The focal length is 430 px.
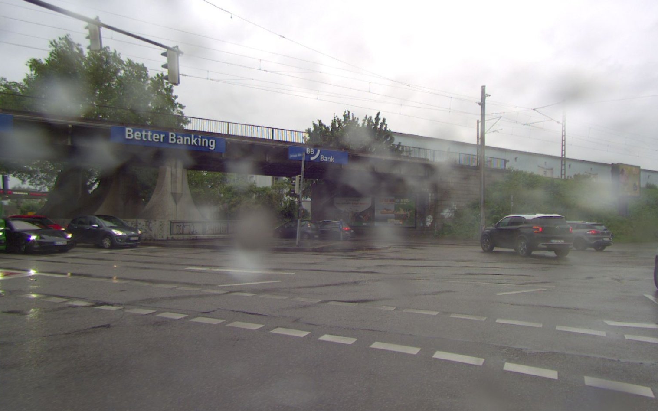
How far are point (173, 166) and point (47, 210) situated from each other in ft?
33.1

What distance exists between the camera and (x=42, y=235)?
54.1 ft

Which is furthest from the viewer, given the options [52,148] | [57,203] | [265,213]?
[265,213]

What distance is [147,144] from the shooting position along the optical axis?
25619 mm

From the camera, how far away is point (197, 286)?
8849mm

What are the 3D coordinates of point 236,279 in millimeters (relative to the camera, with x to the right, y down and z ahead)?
(-2200, 1692, 9961)

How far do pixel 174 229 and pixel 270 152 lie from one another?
10.1m

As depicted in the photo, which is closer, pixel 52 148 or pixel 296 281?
pixel 296 281

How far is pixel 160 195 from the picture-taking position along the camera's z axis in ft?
82.3

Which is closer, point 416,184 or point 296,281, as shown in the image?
point 296,281

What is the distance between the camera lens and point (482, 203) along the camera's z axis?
1506 inches

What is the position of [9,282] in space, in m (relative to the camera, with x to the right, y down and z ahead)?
(-7.20, 1.66, 9.25)

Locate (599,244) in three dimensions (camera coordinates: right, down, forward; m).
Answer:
(13.82, 1.92, 22.66)

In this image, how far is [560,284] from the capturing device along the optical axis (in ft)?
31.0

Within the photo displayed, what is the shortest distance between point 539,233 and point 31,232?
63.5 feet

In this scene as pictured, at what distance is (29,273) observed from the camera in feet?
33.9

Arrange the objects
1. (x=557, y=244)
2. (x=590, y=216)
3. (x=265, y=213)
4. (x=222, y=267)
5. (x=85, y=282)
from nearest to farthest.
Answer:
1. (x=85, y=282)
2. (x=222, y=267)
3. (x=557, y=244)
4. (x=590, y=216)
5. (x=265, y=213)

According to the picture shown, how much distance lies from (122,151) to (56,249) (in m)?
11.0

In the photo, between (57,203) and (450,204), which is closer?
(57,203)

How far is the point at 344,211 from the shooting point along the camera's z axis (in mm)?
39787

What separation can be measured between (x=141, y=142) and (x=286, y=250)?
1177 cm

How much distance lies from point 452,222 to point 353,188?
359 inches

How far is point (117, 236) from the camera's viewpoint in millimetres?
18892
